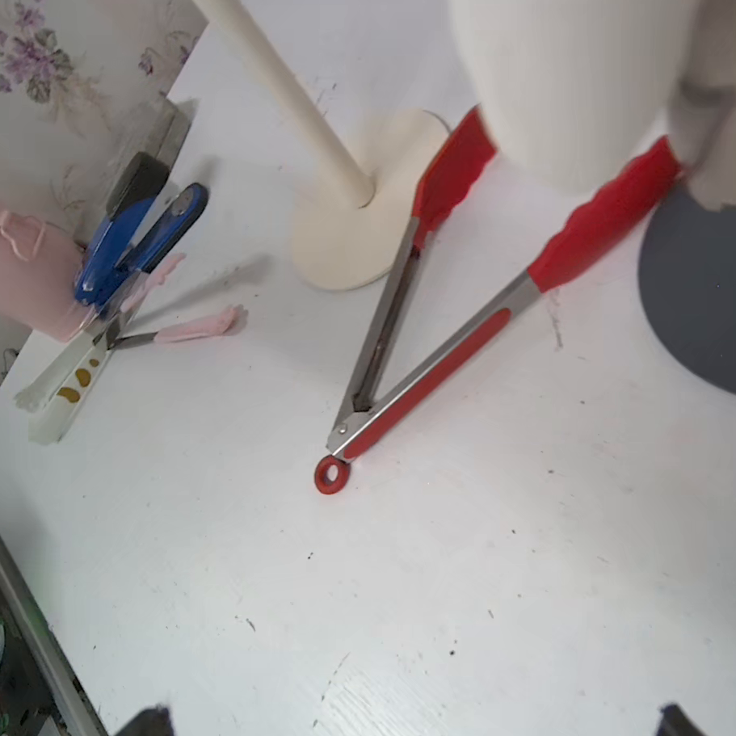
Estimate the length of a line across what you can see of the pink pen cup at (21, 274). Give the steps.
Real size ≈ 9.0 cm
Edges: (3, 314), (47, 223)
Size in the image = √((47 - 3)² + (314 - 223)²) = 101 px
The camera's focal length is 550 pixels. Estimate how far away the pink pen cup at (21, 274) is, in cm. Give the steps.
Distance = focal length · real size / size in the image = 550 · 9.0 / 101 = 49.0 cm
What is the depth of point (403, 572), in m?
0.287
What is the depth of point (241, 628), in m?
0.330
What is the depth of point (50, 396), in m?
0.498
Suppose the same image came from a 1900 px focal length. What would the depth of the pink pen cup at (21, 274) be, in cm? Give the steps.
Distance = focal length · real size / size in the image = 1900 · 9.0 / 101 = 169.3 cm
